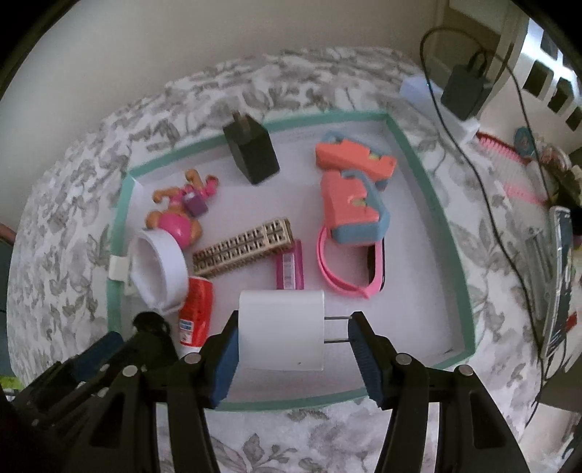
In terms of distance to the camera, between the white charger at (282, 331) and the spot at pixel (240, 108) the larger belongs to the spot at pixel (240, 108).
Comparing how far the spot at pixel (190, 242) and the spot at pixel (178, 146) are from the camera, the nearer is the spot at pixel (190, 242).
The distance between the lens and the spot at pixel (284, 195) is 18.9 centimeters.
